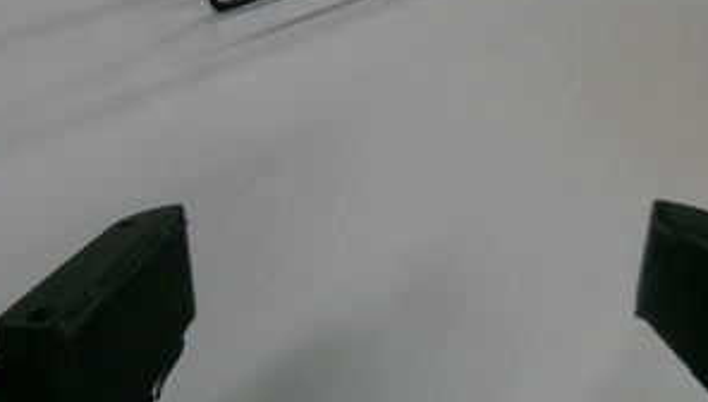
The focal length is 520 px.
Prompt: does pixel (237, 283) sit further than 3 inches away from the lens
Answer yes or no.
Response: Yes

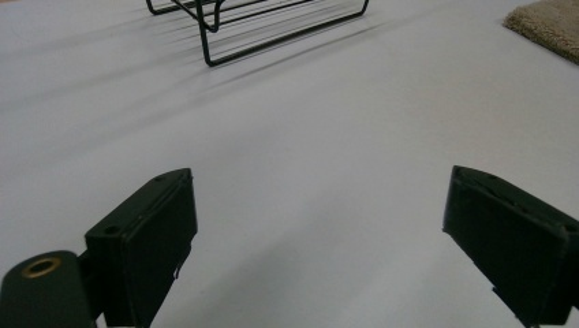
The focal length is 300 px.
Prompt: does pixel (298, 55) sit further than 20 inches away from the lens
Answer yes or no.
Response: No

